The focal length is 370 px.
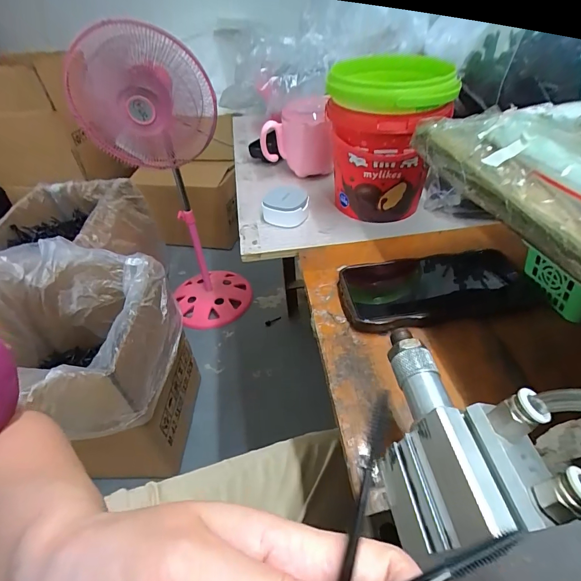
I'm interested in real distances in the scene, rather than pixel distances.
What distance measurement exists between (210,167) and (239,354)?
85.9 cm

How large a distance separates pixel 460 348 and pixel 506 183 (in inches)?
5.60

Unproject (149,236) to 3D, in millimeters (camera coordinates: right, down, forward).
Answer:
(-453, -174, 1185)

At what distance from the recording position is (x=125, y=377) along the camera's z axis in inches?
26.34

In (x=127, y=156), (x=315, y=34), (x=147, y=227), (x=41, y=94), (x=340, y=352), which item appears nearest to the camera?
(x=340, y=352)

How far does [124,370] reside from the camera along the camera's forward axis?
0.673 meters

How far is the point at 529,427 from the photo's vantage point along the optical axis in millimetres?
150

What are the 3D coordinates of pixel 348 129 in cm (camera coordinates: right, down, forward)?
(6.0, -16.8, 38.5)

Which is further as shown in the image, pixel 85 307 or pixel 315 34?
pixel 85 307

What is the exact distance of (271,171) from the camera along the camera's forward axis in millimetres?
576

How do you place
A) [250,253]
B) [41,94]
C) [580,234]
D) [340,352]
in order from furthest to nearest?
[41,94]
[250,253]
[340,352]
[580,234]

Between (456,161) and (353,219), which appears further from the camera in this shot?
(353,219)

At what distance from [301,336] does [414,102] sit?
95.6cm

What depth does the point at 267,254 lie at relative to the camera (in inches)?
16.74

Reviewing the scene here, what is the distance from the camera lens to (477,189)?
24.5cm

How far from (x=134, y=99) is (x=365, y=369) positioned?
87.5cm

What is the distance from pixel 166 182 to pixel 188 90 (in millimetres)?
582

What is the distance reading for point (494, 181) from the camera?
0.233 meters

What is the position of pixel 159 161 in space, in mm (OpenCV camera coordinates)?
(-350, -345, 992)

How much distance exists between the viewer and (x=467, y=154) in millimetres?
258

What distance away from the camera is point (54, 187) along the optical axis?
1236 mm

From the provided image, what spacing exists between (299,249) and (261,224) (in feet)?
0.232

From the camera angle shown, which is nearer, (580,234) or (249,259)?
(580,234)
